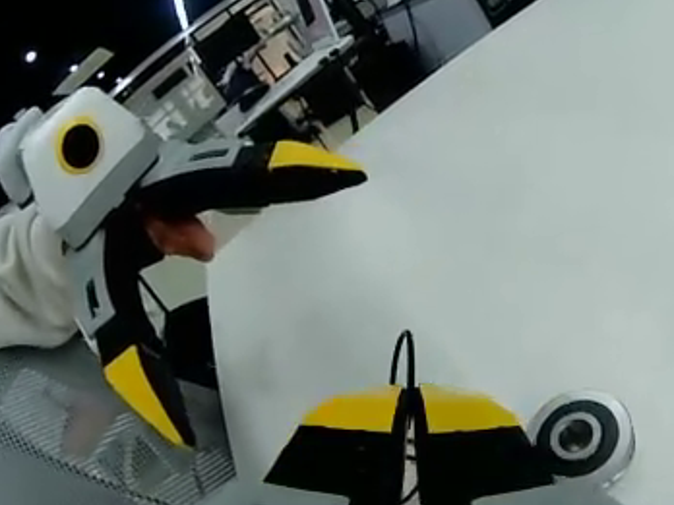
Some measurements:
From the camera, the surface at column 347, row 391 is more distant than the surface at column 541, row 298 by 1.7 inches.
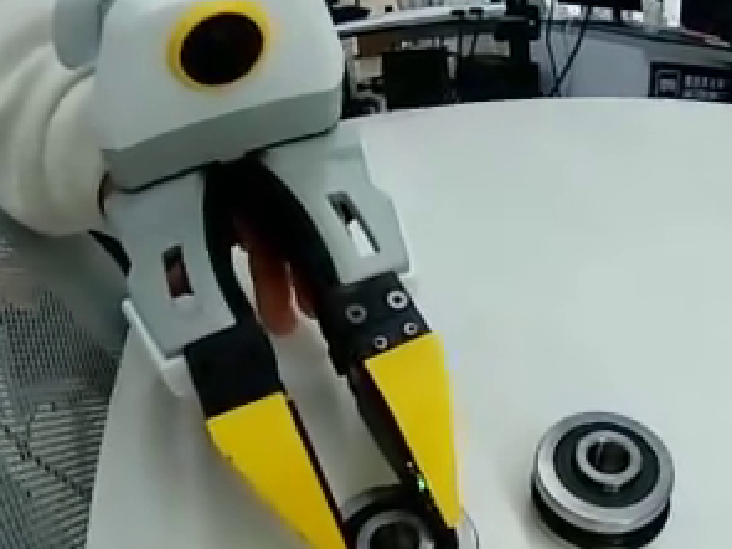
From the camera, the surface at column 393, row 244 is more distant than the surface at column 266, row 421 by 1.1 inches.
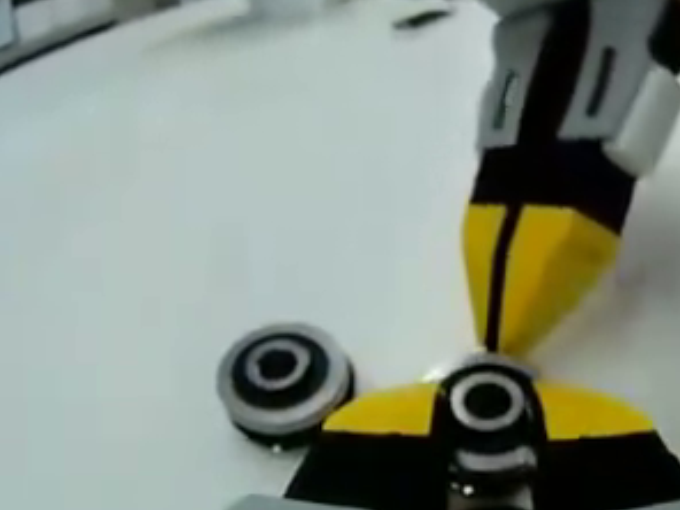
From the camera, the surface at column 93, row 26 is more distant than the surface at column 297, row 171 by 71.7 inches.
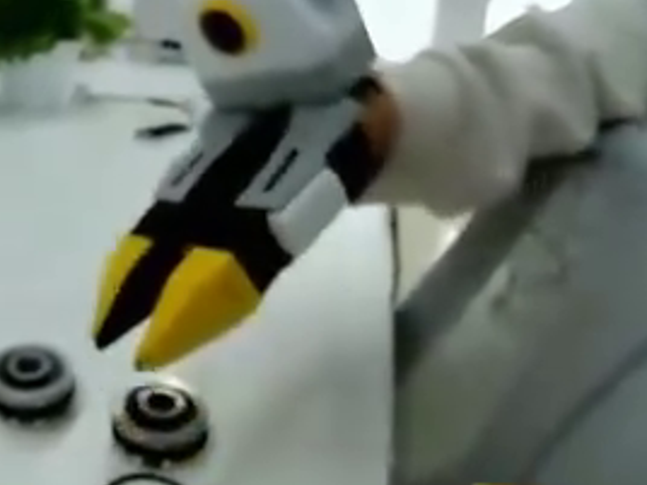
From the camera, the surface at column 336, row 283 is more distant than the surface at column 525, row 433 by 6.1 inches.
